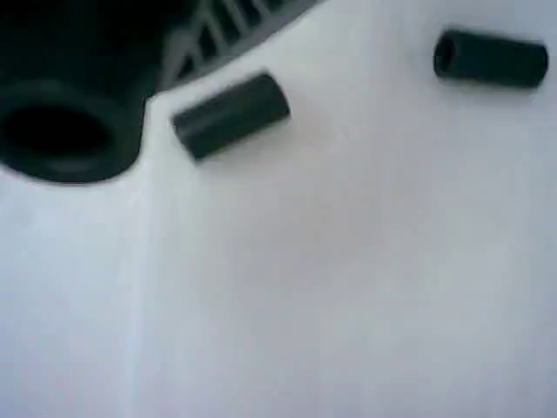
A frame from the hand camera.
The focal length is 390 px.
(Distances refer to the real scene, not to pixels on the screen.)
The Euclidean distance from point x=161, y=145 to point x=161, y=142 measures 0.3 cm.
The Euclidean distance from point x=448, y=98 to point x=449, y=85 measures 1.1 cm.
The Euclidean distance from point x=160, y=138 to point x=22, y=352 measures 18.1 cm.
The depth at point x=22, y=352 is 27.6 cm.
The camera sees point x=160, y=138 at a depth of 30.3 cm.
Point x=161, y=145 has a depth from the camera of 30.2 cm.
